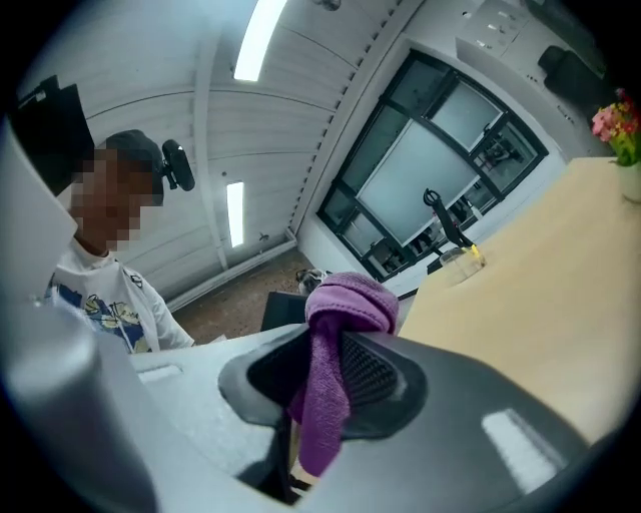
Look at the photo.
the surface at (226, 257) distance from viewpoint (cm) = 275
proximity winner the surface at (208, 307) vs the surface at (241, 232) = surface at (241, 232)
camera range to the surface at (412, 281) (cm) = 224
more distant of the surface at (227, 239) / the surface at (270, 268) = surface at (270, 268)
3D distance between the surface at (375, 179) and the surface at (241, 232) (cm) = 224
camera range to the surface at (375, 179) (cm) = 228
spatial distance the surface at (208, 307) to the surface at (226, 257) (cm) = 105
